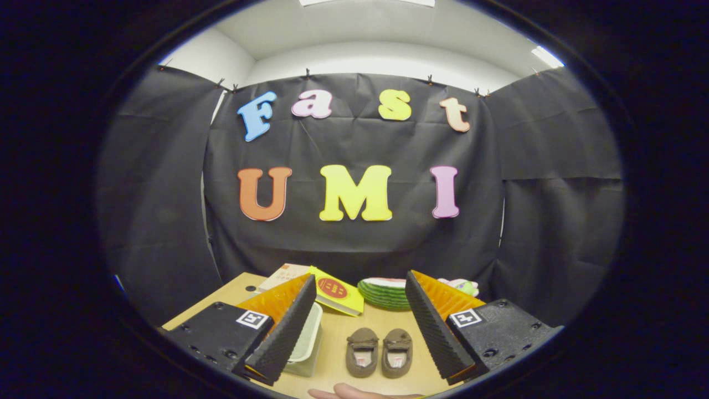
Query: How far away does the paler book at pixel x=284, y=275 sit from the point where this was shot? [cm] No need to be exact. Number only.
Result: 68
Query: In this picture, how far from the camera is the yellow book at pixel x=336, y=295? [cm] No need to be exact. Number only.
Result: 60
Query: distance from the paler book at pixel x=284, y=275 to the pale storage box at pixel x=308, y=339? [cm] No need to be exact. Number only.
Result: 44
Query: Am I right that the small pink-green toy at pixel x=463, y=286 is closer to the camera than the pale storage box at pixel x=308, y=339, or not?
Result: nope
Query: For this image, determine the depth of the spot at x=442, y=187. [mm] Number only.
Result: 897
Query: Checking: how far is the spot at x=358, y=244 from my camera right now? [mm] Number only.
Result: 894
